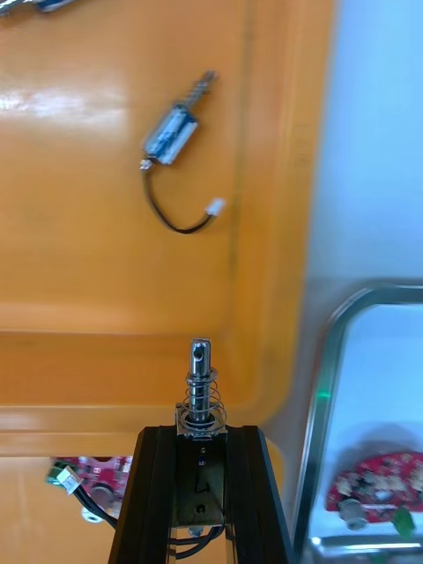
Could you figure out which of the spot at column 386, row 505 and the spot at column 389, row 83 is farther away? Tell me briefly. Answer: The spot at column 386, row 505, by depth.
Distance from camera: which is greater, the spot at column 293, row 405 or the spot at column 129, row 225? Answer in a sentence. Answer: I think the spot at column 293, row 405.
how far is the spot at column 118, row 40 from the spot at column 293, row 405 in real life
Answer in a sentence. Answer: That's roughly 252 millimeters.
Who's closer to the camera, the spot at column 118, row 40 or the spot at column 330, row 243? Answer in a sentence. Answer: The spot at column 118, row 40 is closer.
